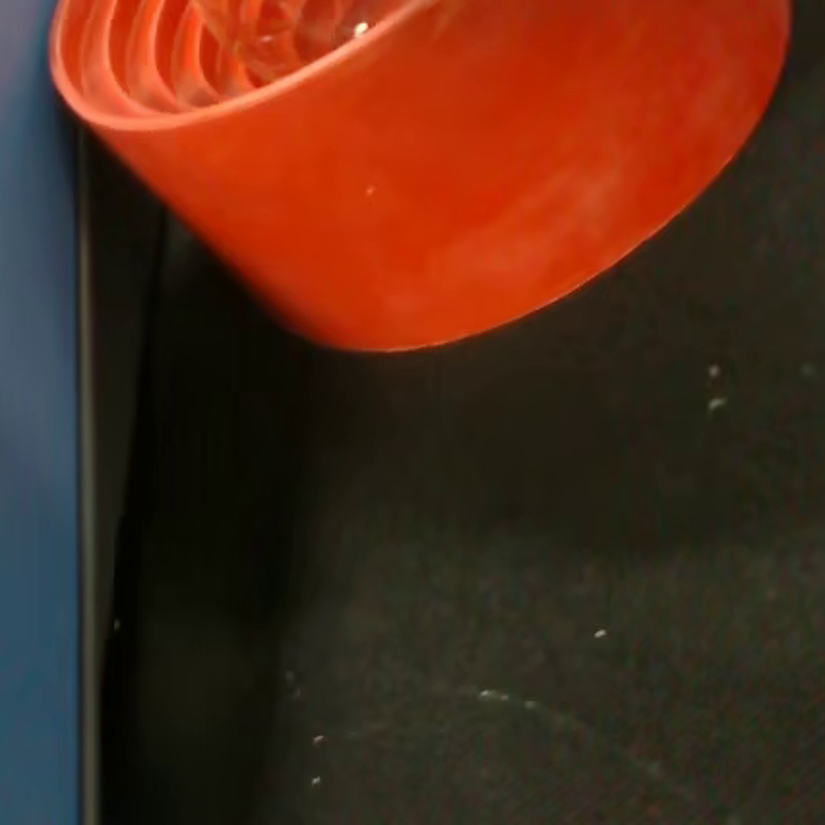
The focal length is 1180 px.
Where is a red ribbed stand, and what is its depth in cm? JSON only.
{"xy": [471, 146], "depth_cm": 13.8}
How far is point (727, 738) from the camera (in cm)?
11.3
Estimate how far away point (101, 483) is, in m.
0.155
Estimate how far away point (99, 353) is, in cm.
16.3
